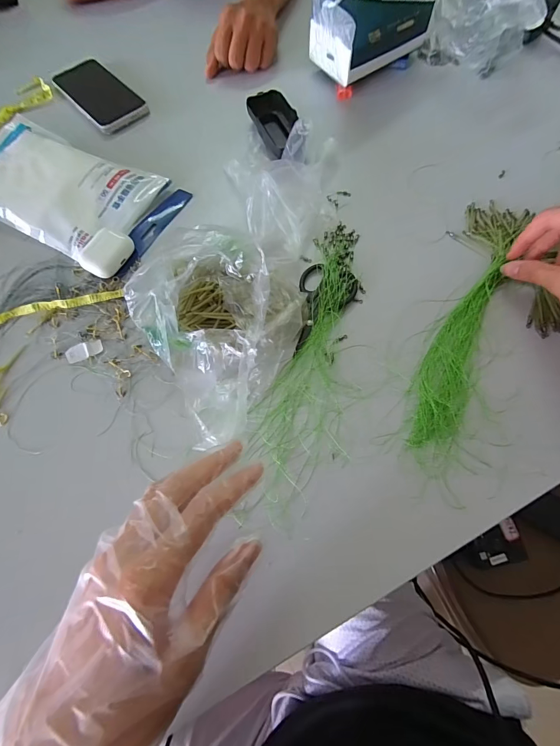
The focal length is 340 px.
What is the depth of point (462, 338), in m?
0.353
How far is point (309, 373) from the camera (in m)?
0.345
